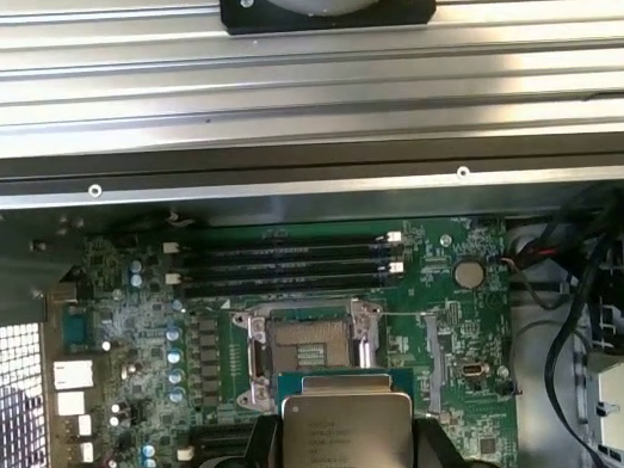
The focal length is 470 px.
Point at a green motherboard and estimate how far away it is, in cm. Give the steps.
Location: (175, 297)
Endpoints: (67, 353), (509, 343)
Apparent span = √((509 − 67)² + (353 − 343)²) = 442 px
Real span ≈ 30.6 cm
Depth = focal length × real span ÷ apparent span = 470 × 30.6 ÷ 442 = 32.5 cm
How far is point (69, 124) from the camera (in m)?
0.35
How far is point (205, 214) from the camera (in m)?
0.31
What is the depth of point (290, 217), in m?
0.31
